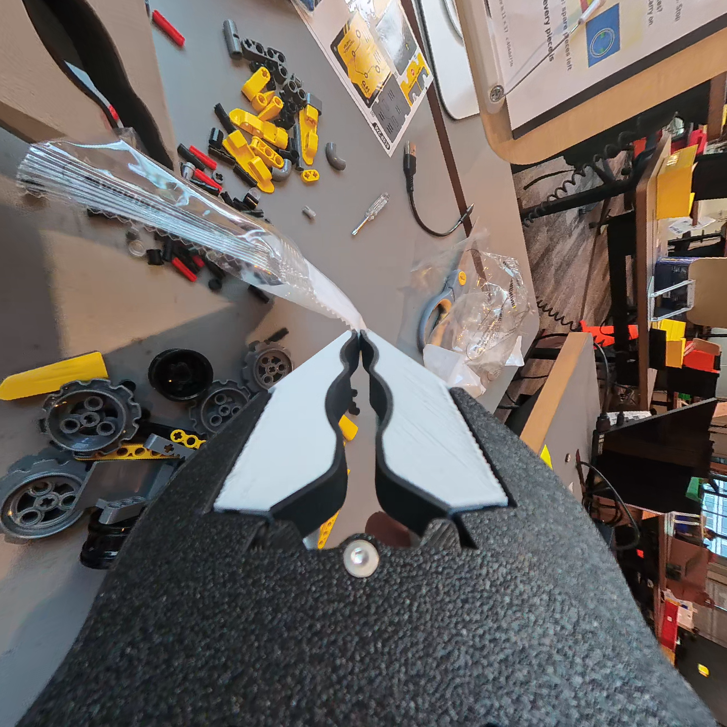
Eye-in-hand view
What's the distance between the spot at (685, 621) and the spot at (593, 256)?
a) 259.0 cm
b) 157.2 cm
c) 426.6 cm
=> c) 426.6 cm
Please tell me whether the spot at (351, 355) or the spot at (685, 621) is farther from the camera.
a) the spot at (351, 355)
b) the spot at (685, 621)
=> b) the spot at (685, 621)
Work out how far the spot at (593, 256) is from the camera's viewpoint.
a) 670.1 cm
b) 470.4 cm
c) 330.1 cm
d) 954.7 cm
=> c) 330.1 cm
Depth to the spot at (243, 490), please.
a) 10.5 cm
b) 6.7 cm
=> b) 6.7 cm
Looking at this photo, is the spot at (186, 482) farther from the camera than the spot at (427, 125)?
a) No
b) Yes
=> a) No
